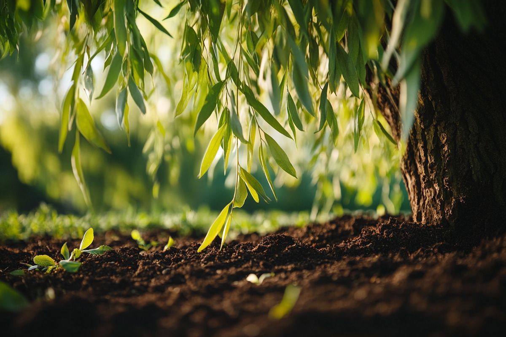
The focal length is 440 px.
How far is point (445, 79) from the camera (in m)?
0.587
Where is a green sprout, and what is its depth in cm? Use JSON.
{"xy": [68, 256], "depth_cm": 58.8}
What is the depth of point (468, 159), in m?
0.589
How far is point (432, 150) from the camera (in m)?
0.613
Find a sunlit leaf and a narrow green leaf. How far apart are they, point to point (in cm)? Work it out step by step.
Sunlit leaf: at (65, 116), depth ≈ 47.8 cm
Narrow green leaf: at (79, 170), depth ≈ 49.8 cm
Offset across the image ≈ 5.9 cm
Depth offset = 49.8 − 47.8 = 2.0 cm
Distance = √(offset across the image² + depth offset²) = √(5.9² + 2.0²) = 6.2 cm
